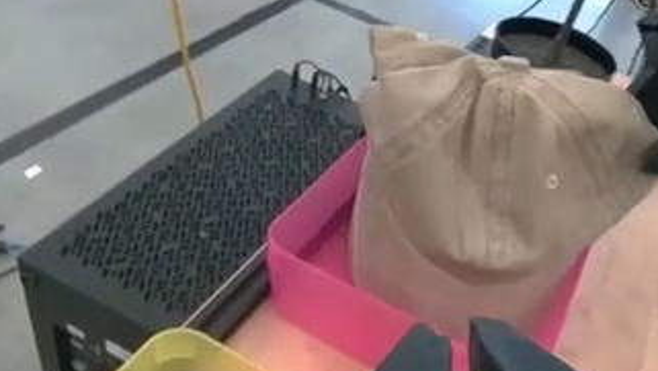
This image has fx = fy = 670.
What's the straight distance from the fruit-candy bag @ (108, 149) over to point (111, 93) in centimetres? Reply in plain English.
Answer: I can't find the fruit-candy bag in this picture.
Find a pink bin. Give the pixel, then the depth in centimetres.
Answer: (324, 287), 40.3 cm
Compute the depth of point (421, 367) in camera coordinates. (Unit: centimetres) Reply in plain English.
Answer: Maybe 8.3 cm.
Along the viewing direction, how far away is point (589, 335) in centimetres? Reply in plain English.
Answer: I'd say 47.5 cm.
